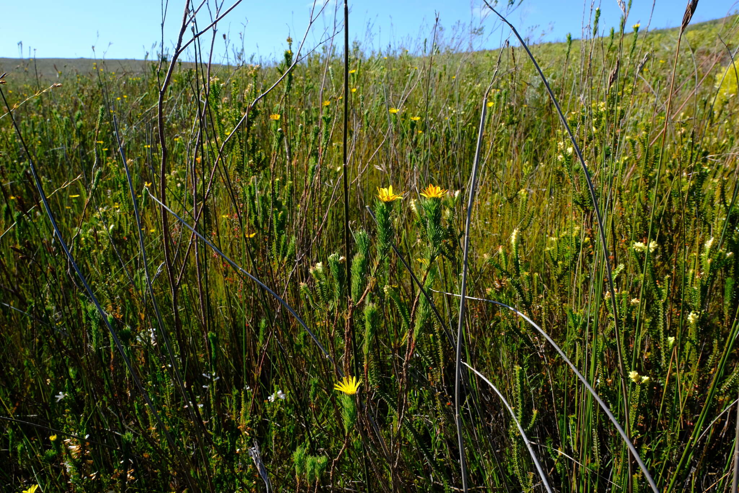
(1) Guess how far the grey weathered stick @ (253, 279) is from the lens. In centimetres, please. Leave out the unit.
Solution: 74.4
